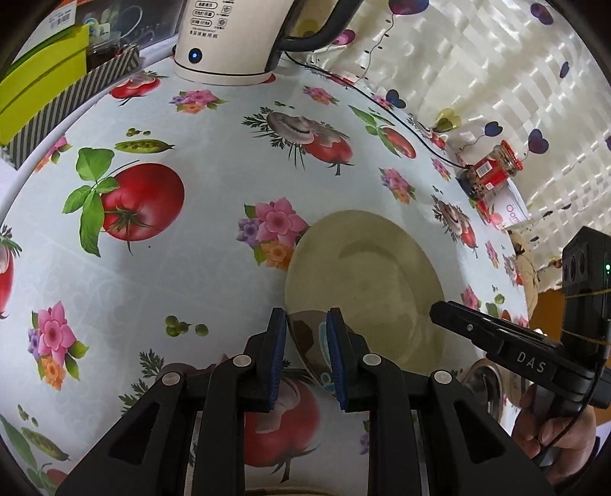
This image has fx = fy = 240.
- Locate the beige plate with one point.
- <363, 282>
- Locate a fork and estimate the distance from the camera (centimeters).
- Not in view.
